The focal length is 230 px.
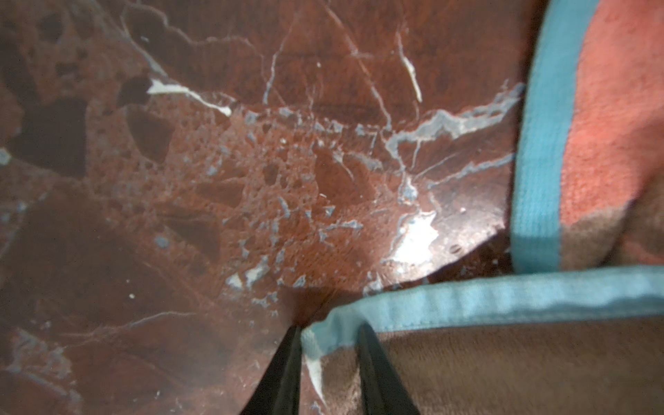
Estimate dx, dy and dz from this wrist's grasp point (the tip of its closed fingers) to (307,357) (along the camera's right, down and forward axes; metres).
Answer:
(-0.009, 0.006, 0.000)

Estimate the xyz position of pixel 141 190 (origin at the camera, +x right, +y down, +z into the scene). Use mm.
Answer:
(-68, -5, 83)

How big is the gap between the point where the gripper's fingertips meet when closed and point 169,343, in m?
0.07

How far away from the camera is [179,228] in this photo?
8.7cm

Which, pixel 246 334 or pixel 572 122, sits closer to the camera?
pixel 572 122

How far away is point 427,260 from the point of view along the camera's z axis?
89mm

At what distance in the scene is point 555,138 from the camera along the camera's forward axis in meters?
0.08

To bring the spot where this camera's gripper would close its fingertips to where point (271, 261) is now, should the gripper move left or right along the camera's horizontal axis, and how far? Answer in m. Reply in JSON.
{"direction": "left", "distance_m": 0.022}

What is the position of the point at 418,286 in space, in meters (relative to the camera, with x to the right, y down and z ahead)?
(0.034, 0.029, 0.092)

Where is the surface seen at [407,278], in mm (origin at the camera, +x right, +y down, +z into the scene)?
(30, 26, 91)

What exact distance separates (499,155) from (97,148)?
139 mm

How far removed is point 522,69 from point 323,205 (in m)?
0.08

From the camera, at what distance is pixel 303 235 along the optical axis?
0.09m

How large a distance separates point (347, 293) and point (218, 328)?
0.183ft

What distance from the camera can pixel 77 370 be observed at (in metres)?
0.10

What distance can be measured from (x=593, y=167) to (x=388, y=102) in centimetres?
7.2

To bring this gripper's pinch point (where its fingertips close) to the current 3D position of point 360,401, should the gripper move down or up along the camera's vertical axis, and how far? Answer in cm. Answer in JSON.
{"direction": "down", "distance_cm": 2.3}

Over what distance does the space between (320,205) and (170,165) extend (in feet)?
0.18

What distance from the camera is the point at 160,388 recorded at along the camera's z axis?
0.10m

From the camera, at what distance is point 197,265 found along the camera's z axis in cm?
9.0

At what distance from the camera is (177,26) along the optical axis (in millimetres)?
71

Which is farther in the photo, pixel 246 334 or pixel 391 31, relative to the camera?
pixel 246 334

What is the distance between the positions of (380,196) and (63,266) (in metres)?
0.12

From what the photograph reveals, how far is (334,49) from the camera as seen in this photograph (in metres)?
0.07
